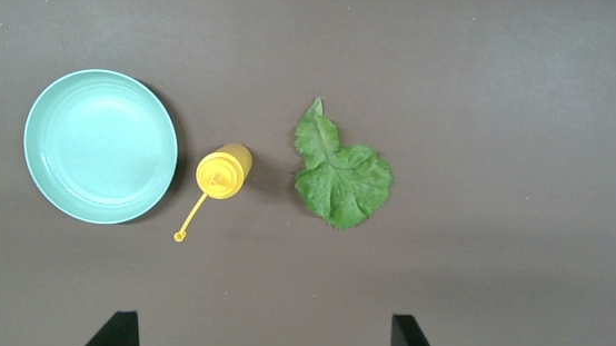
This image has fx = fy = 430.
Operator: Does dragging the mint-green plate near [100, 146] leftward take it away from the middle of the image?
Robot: yes
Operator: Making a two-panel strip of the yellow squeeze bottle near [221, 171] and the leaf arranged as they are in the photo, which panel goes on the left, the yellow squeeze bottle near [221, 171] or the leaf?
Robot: the yellow squeeze bottle
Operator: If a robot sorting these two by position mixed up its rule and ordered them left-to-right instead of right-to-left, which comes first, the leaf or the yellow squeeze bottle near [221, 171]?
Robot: the yellow squeeze bottle
